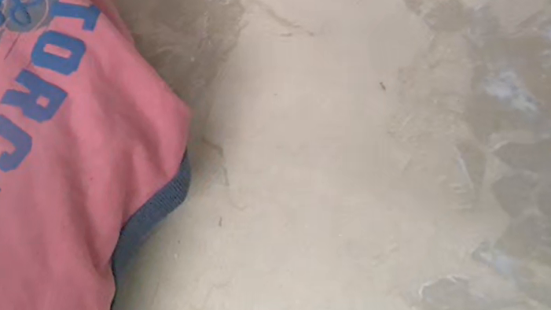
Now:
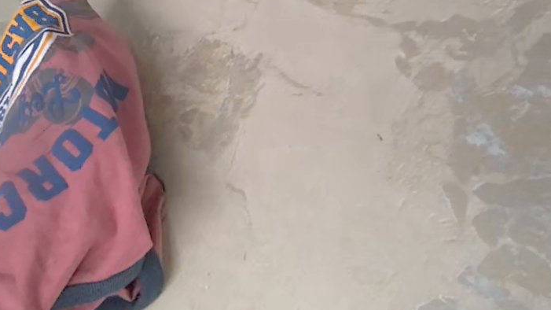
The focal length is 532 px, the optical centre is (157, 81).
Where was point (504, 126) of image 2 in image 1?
[533, 74]
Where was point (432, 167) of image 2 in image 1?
[444, 122]
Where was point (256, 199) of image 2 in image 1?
[235, 156]
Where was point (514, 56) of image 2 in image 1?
out of view
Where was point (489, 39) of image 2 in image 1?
out of view
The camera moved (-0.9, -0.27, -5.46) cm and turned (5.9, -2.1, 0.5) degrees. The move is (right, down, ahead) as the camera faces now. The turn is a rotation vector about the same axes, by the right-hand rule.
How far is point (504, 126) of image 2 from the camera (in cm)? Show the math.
In image 1: (533, 74)
Lens distortion: small
Without the rotation = (533, 74) rotated by (-5.9, 2.1, -0.5) degrees = (565, 126)
Disparity in x = 565 − 504 = 61 px
Pixels from centre = 565 − 157 = 408 px
Depth = (focal length × move right − pixels from centre × move ahead) / disparity = (532 × (-0.9) − 408 × (-5.46)) / 61 = (-478.8 − (-2227.68)) / 61 = 1748.88 / 61 = 28.7 cm
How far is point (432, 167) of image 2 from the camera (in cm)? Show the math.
In image 1: (444, 122)
Lens distortion: small
Without the rotation = (444, 122) rotated by (-5.9, 2.1, -0.5) degrees = (474, 177)
Disparity in x = 474 − 432 = 42 px
Pixels from centre = 474 − 157 = 317 px
Depth = (focal length × move right − pixels from centre × move ahead) / disparity = (532 × (-0.9) − 317 × (-5.46)) / 42 = (-478.8 − (-1730.82)) / 42 = 1252.02 / 42 = 29.8 cm
